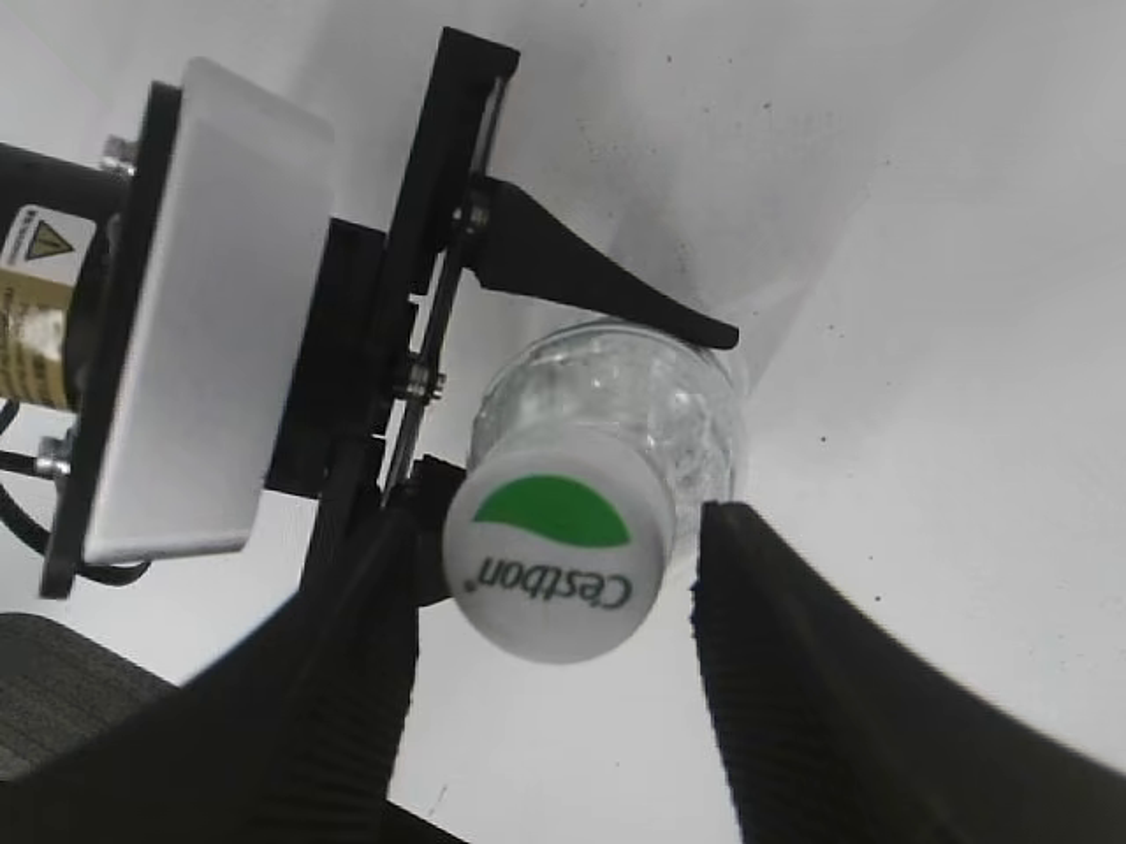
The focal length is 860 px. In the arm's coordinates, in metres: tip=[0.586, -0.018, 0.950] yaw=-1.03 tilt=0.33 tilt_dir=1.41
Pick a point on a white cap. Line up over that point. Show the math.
White cap: pixel (560, 542)
Spot straight below the gripper: (566, 556)
Gap right in the image ~ 0.000 m
Gap up in the image ~ 0.002 m
Image right, in the arm's axes = (cos(yaw), sin(yaw)) = (cos(-1.03), sin(-1.03)) = (0.515, -0.857)
Image up, in the arm's axes = (-sin(yaw), cos(yaw)) = (0.857, 0.515)
Move = gap right * image right + gap up * image up = 0.000 * (0.515, -0.857) + 0.002 * (0.857, 0.515) = (0.002, 0.001) m
New position = tip + move = (0.586, -0.018) + (0.002, 0.001) = (0.588, -0.017) m
Distance to move = sqrt(0.002**2 + 0.001**2) = 0.002 m
Lined up before moving (within 0.02 m)? 0.002 < 0.02, so yes
